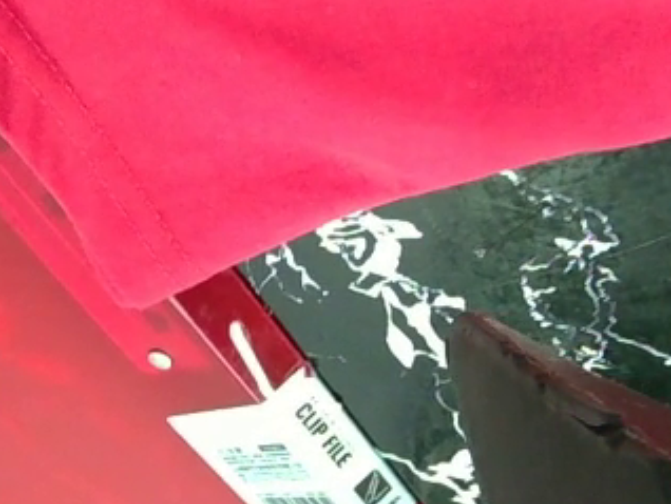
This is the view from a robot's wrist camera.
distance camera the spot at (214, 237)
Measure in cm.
~20.5 centimetres
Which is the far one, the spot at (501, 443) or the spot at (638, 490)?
the spot at (501, 443)
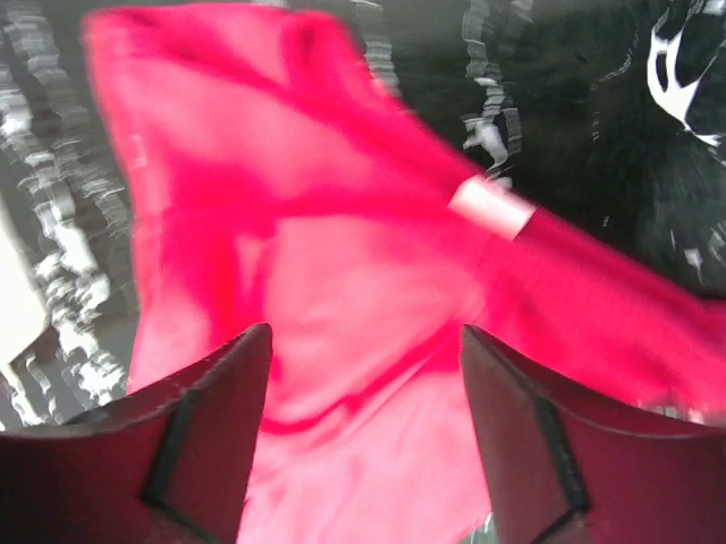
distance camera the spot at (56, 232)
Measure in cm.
~26.6 centimetres
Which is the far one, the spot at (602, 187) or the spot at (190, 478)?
the spot at (602, 187)
